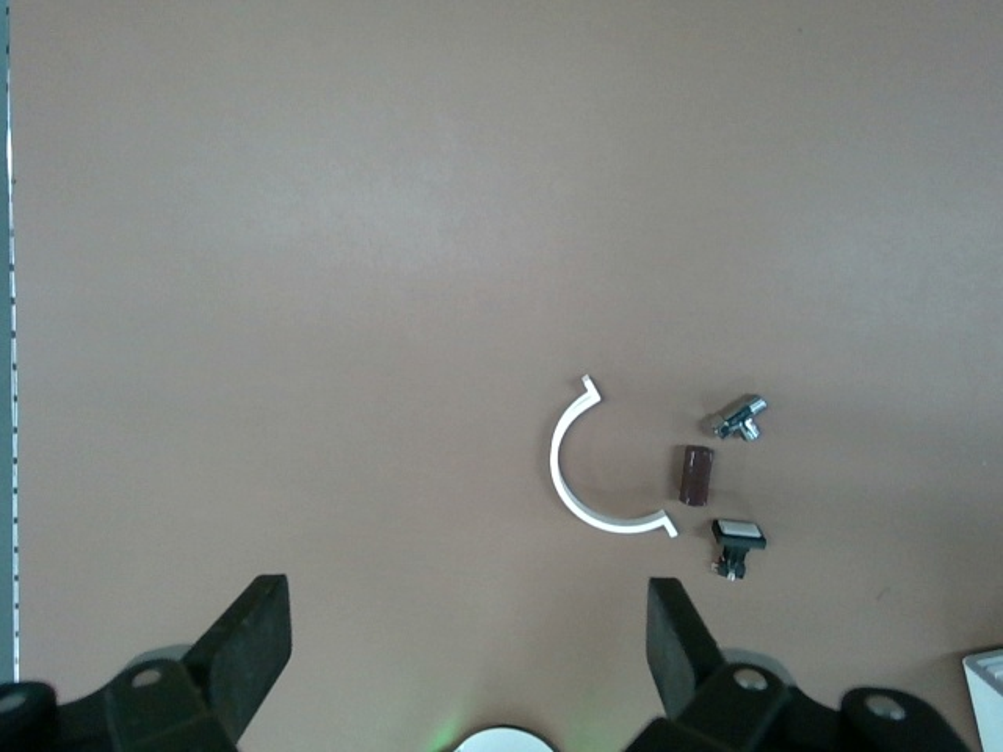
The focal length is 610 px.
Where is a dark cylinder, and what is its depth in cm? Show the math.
Position in the image: (695, 486)
Opposite edges: (692, 505), (699, 446)
Span in pixels = √((699 − 692)² + (505 − 446)²) = 59 px
Physical span ≈ 6.5 cm
Depth = focal length × physical span / span in pixels = 610 × 6.5 / 59 = 67.2 cm
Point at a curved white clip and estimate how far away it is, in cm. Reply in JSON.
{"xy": [655, 520], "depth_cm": 66.3}
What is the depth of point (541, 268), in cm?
65.3
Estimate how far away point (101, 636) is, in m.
0.777
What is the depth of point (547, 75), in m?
0.623
